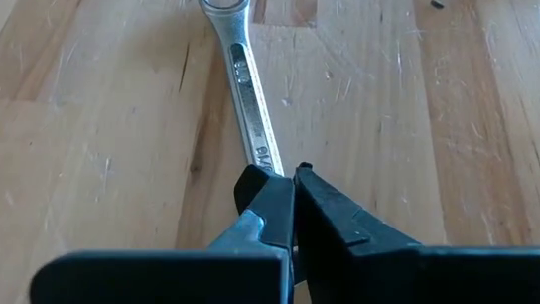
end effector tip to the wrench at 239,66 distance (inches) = 1.7
